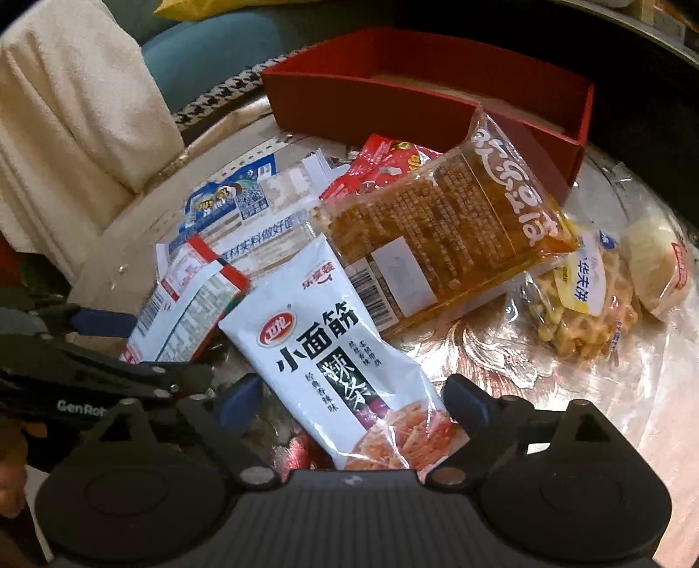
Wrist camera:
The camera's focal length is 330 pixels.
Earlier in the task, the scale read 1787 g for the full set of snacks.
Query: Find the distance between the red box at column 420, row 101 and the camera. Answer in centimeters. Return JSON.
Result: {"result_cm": 18.9}
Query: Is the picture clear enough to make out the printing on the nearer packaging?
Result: Yes, the large printing on the nearer packaging is readable, though fine details look a little smeared.
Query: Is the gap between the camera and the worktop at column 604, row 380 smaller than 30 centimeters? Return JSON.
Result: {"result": true}
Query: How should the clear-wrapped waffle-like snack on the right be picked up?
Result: Gently, without crushing it
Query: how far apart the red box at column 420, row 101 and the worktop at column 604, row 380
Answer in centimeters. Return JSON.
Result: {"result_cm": 21.1}
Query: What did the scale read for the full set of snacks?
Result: The scale read 1787 g.
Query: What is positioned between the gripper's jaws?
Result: A white snack packet
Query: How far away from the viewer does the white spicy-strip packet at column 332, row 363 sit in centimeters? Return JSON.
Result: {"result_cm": 14.7}
